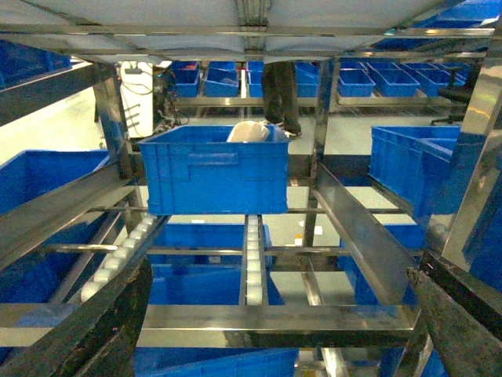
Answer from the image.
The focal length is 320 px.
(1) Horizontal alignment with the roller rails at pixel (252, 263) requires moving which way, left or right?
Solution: Left, judging by the image.
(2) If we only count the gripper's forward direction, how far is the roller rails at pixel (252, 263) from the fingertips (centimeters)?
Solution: 32.8 centimeters or so.
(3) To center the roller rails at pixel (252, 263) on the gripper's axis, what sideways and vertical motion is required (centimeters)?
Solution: Go 1.6 centimeters to the left and 30.2 centimeters down.
